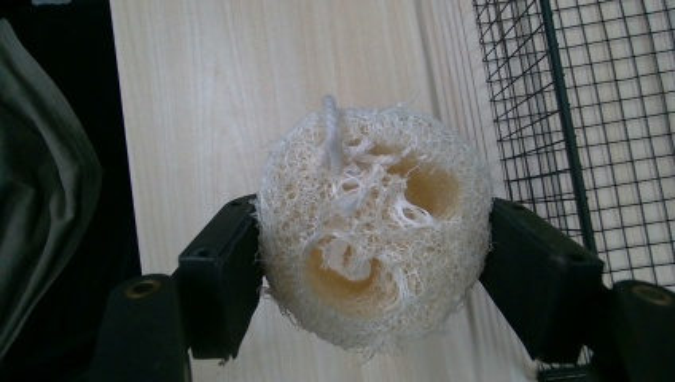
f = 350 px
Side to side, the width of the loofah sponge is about 50 mm.
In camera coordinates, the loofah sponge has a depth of 69 mm.
